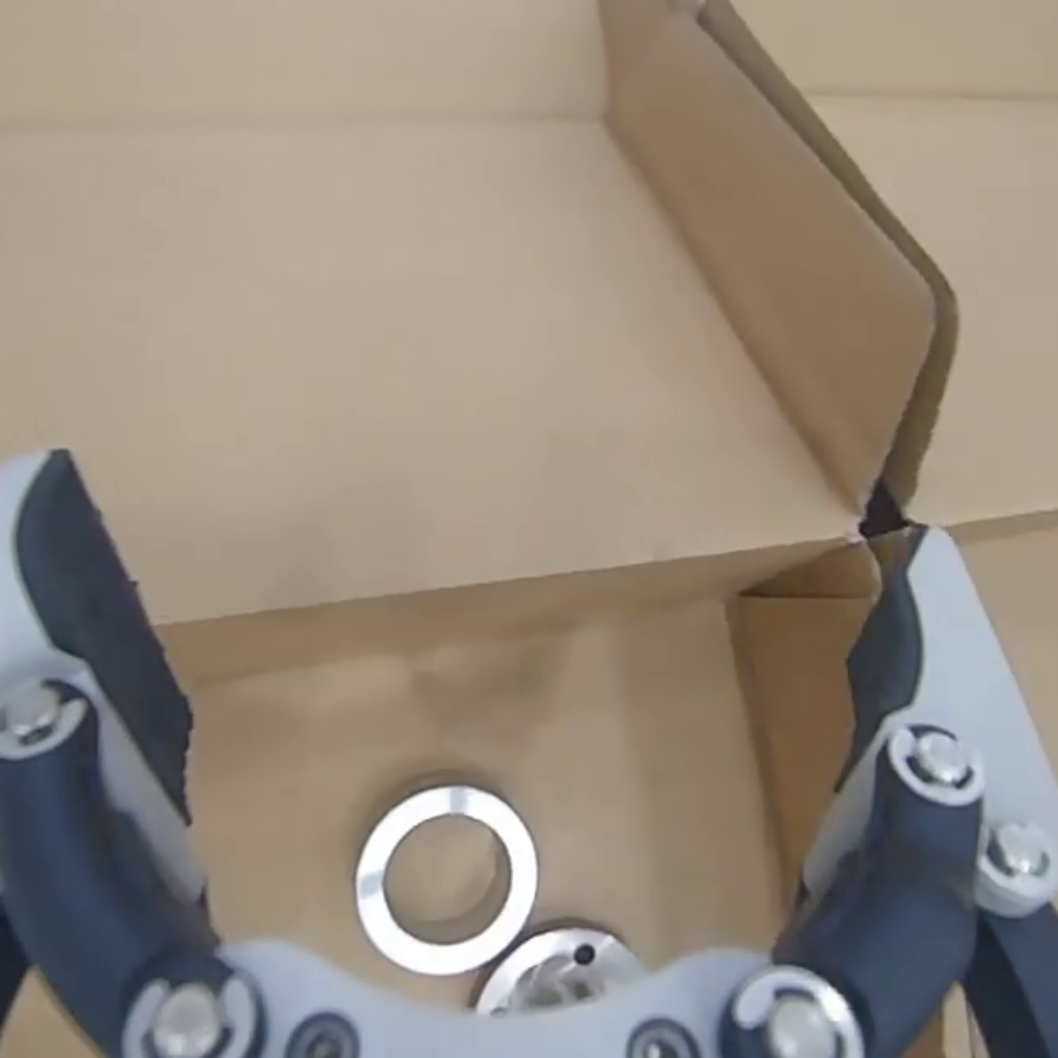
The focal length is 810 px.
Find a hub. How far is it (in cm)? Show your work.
Pixel: (560, 966)
Endpoints: (485, 977), (635, 953)
Span in pixels = √((635 − 485)² + (977 − 953)²) = 152 px
Actual span ≈ 4.5 cm
Distance from the camera = focal length × actual span / span in pixels = 810 × 4.5 / 152 = 24.0 cm
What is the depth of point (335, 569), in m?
0.176
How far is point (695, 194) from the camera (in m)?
0.258
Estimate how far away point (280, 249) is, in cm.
24.3
